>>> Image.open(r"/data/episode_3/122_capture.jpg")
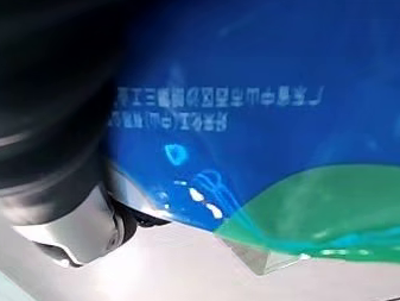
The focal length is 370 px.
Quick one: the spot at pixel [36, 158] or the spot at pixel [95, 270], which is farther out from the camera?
spot at pixel [95, 270]

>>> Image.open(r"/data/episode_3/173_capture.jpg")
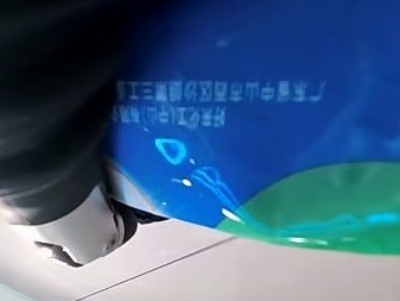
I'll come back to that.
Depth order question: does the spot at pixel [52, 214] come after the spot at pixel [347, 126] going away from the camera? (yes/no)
Yes

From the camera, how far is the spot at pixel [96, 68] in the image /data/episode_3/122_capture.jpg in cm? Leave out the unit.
6.5

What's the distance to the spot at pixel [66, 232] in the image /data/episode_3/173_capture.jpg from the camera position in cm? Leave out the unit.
10.2

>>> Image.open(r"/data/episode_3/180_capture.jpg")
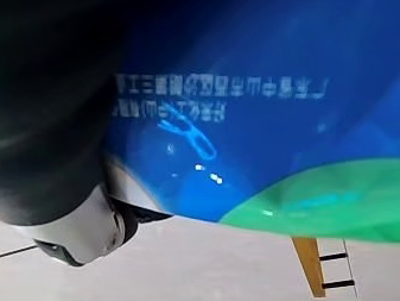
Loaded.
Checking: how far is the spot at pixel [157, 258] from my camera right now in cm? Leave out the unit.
54.0

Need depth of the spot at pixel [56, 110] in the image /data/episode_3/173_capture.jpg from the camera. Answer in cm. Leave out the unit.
6.9

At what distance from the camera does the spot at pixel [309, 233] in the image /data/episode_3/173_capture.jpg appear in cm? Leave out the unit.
7.3

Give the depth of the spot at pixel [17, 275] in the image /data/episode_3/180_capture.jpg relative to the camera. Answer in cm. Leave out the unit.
57.0

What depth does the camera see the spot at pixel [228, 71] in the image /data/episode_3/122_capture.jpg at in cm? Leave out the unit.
7.1

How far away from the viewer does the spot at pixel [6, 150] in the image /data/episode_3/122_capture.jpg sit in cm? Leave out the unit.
6.3

